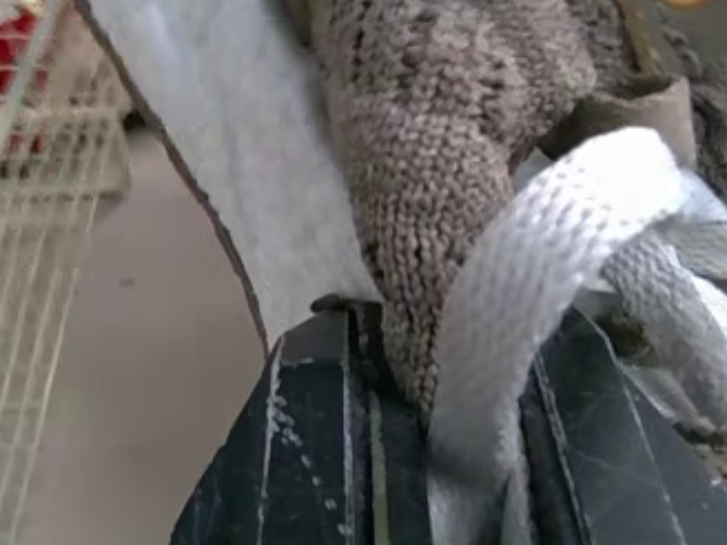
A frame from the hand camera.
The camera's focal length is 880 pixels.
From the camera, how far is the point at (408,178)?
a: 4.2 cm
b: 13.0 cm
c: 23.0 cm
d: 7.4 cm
d: 7.4 cm
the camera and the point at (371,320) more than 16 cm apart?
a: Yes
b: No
b: No
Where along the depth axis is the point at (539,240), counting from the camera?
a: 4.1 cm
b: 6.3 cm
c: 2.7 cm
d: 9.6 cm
b: 6.3 cm
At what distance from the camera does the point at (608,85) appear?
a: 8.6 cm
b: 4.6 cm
a: 8.6 cm
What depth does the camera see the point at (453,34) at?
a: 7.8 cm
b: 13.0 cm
a: 7.8 cm
